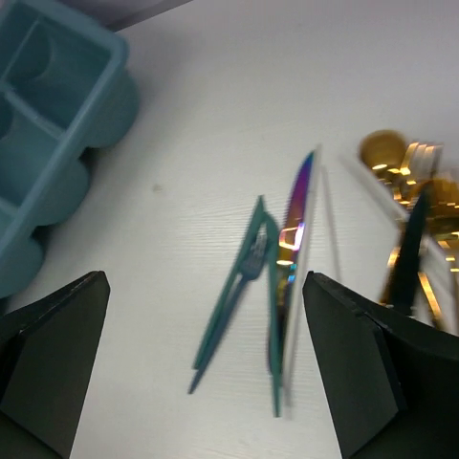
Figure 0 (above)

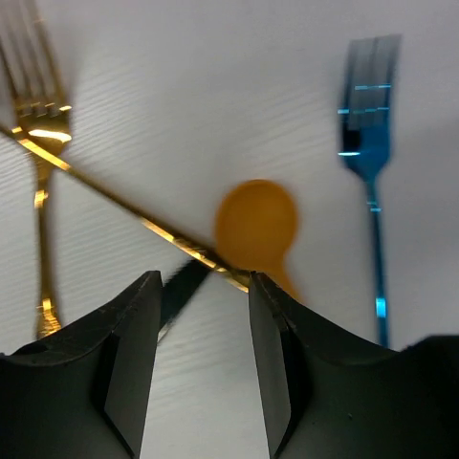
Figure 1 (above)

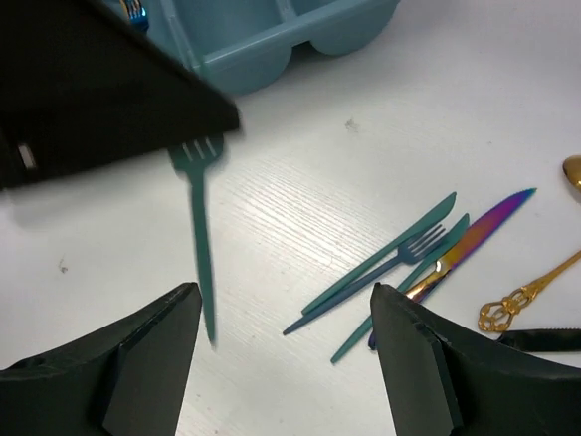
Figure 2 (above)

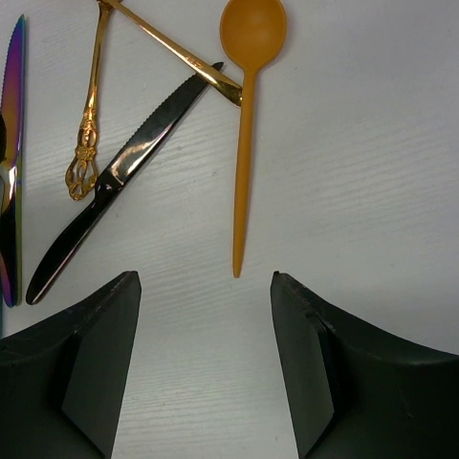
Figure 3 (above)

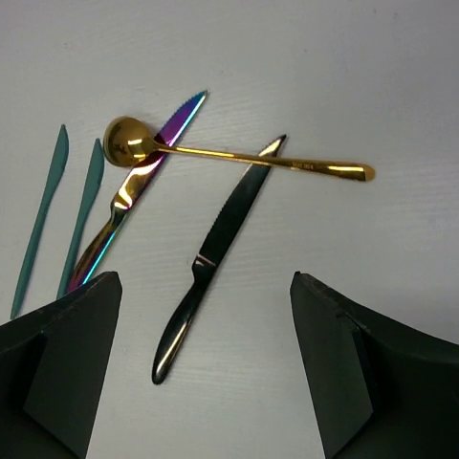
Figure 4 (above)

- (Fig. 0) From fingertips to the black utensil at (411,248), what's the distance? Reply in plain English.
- The gap from the gripper tips to the black utensil at (411,248) is around 22.6 cm.
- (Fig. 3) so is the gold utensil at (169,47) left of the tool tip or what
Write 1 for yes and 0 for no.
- 1
